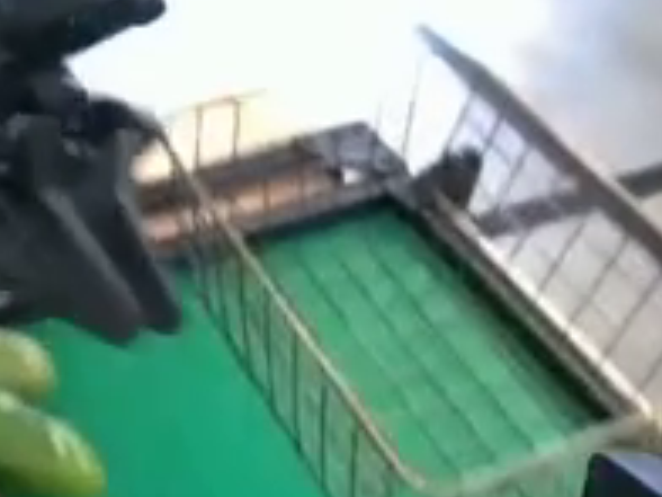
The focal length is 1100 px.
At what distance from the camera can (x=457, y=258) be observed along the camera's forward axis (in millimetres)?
763

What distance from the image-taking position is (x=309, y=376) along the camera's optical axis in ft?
2.192

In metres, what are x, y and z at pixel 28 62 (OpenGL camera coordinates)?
(-0.108, 0.067, -0.384)

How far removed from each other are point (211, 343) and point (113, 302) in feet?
1.047

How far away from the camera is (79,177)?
1.318 feet

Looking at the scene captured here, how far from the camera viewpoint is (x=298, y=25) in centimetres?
255.7

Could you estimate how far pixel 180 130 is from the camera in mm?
812

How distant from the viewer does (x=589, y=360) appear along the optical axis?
69.0 centimetres

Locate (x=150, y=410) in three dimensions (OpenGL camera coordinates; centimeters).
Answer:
(-10.6, -9.4, -62.8)

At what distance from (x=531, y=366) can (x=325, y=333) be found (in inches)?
5.04

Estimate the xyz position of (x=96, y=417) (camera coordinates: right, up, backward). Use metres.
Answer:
(-0.136, -0.097, -0.618)

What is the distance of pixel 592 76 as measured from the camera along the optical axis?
101.21 inches

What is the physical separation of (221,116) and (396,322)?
22.6cm

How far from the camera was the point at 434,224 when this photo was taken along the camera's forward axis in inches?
30.57

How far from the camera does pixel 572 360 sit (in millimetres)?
694
